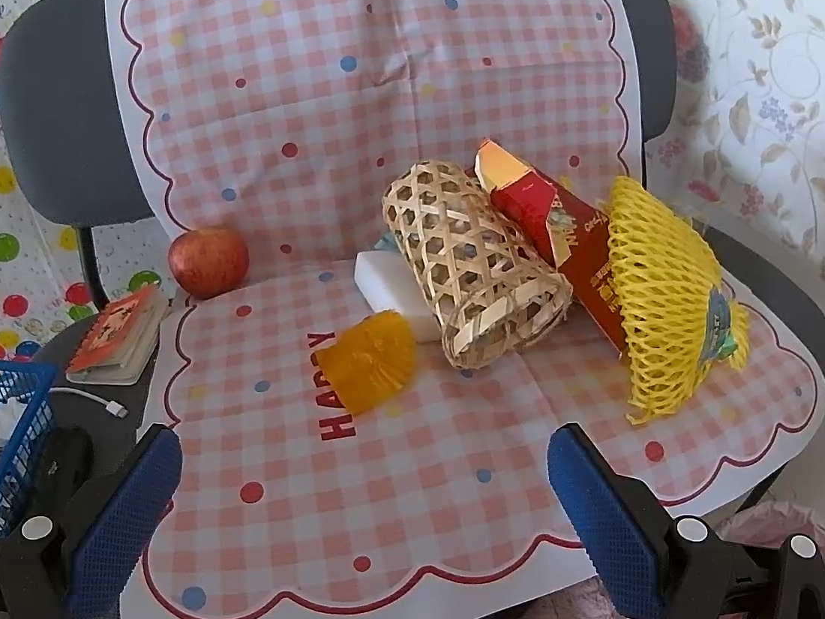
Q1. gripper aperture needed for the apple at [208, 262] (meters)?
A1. 0.082 m

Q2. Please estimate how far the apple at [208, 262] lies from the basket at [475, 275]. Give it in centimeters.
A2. 26.4 cm

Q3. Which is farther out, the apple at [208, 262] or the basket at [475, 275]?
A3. the apple

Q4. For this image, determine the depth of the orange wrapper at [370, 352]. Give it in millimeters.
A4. 316 mm

